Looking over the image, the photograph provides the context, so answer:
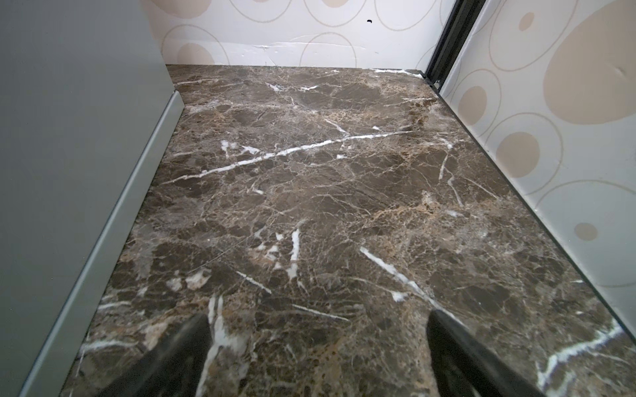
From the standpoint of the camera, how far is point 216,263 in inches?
6.54

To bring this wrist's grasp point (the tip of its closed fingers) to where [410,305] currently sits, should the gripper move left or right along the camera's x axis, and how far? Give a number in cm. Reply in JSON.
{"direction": "right", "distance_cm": 6.7}

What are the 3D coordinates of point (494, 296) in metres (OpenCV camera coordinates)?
(0.134, 0.070, 0.168)

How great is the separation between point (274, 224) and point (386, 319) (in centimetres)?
10.7

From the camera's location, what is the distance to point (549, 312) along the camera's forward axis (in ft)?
0.539

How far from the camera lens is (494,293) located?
0.169 metres

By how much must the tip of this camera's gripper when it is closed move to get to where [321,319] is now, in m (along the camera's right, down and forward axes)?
(0.004, 0.027, 0.055)

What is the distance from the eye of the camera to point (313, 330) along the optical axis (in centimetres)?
14.5

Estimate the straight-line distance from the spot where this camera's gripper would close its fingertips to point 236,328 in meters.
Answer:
0.076

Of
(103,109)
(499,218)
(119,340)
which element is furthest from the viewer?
(499,218)

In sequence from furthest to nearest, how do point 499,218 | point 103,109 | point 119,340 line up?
point 499,218 > point 103,109 > point 119,340

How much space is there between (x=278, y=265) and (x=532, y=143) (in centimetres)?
34.6

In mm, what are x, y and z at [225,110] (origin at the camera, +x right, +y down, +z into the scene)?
(-114, -100, 276)

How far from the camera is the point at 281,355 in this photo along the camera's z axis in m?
0.136

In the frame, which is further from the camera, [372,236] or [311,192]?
[311,192]

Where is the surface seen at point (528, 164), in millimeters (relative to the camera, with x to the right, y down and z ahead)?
(276, -39, 291)

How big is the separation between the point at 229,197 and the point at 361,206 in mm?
120

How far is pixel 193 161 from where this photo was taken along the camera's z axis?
22.2cm

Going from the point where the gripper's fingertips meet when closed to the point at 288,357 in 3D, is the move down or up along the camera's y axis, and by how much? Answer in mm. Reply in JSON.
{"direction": "down", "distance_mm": 42}

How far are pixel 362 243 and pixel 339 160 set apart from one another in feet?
0.307

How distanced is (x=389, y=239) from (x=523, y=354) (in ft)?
0.354

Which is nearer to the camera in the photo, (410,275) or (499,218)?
(410,275)

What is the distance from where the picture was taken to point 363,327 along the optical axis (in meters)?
0.149

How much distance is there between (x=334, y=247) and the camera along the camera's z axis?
181 millimetres

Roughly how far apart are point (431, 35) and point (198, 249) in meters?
0.474

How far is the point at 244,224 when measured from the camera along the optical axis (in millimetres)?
186

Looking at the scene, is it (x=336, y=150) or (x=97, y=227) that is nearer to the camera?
(x=97, y=227)
